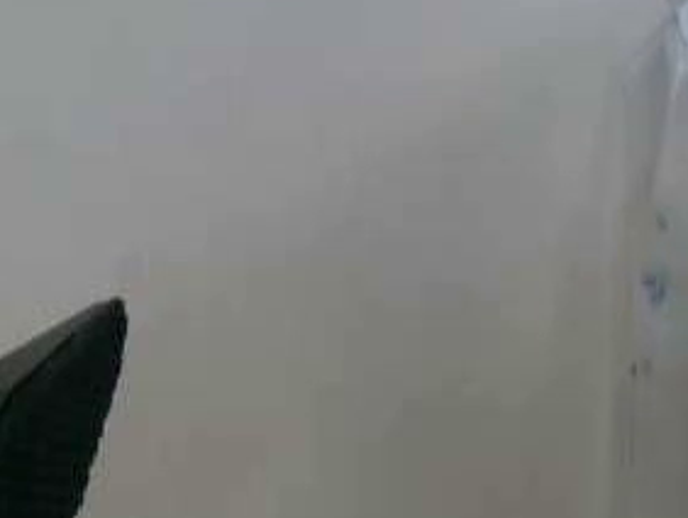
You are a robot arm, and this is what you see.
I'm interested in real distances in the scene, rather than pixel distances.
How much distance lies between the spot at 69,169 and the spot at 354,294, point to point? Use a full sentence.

The real-world distance between the spot at 69,169 and the spot at 354,294 is approximately 184 mm.

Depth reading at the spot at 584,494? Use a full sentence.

The camera is separated from the spot at 584,494 by 507 mm.

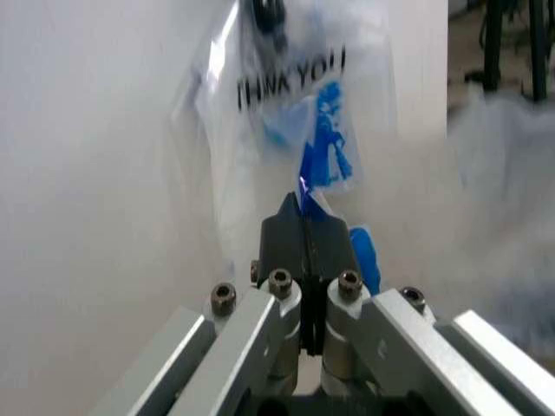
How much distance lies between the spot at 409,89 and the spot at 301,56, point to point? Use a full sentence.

The real-world distance between the spot at 409,89 and the spot at 301,56 is approximately 322 mm.

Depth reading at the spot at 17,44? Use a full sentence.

The camera is separated from the spot at 17,44 by 230 mm.

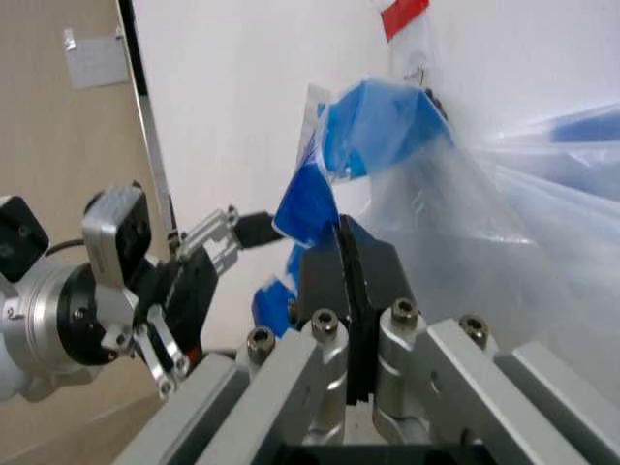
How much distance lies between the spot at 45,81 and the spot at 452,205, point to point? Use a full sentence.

The real-world distance between the spot at 45,81 and the spot at 452,205 is approximately 2226 mm.

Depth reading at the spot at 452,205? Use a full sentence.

The camera is separated from the spot at 452,205 by 285 mm.

